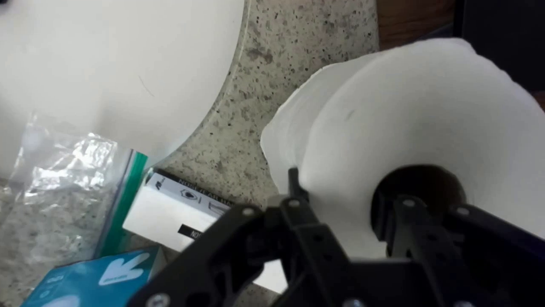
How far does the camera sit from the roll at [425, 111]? 5.2 in
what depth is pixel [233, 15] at 11.1 in
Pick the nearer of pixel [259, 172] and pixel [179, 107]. pixel [259, 172]
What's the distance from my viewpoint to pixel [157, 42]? 13.6 in
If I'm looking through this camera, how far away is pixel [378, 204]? 5.4 in
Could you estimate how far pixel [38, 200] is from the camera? 10.7 in
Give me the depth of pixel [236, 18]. 11.1 in
